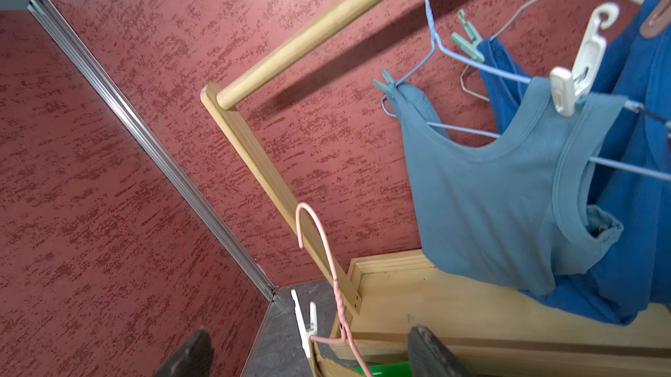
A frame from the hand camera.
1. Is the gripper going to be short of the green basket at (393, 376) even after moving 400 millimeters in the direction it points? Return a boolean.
False
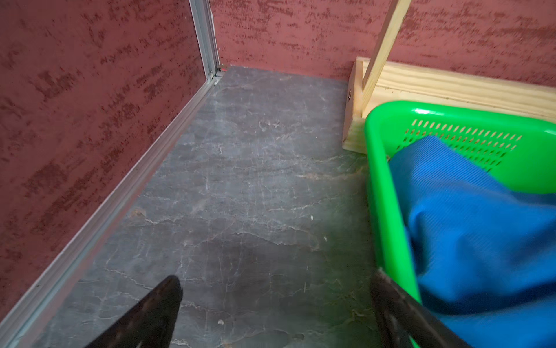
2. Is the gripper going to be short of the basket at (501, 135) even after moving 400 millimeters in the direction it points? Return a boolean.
False
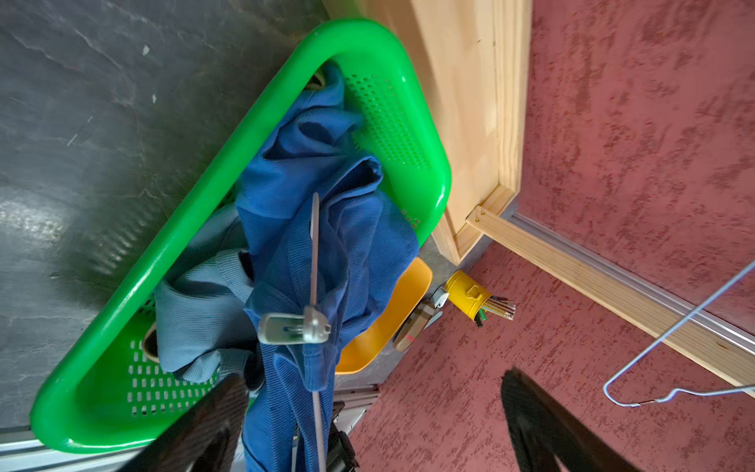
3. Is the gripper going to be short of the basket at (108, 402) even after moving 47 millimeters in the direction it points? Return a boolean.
True
